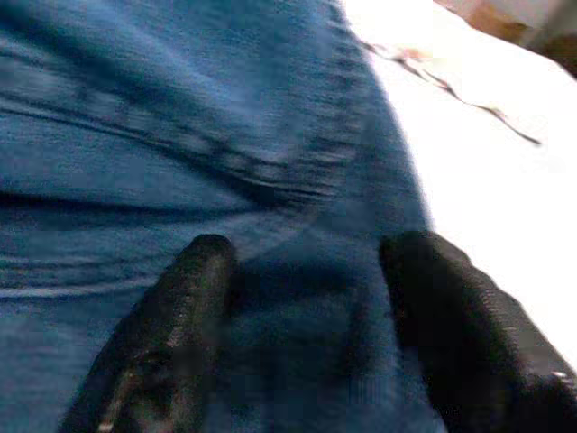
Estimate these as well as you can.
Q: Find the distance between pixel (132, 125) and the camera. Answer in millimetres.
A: The range from the camera to pixel (132, 125) is 100 mm.
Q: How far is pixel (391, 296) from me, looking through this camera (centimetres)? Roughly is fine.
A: Pixel (391, 296) lies at roughly 9 cm from the camera.
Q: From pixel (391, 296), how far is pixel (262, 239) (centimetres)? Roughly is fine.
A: Between pixel (391, 296) and pixel (262, 239), the distance is 4 cm.
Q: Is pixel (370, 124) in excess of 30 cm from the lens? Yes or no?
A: no
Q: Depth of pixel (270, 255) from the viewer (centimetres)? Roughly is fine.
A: Along the camera's viewing axis, pixel (270, 255) is 11 cm out.
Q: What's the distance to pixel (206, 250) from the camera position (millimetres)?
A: Relative to the camera, pixel (206, 250) sits at a depth of 85 mm.
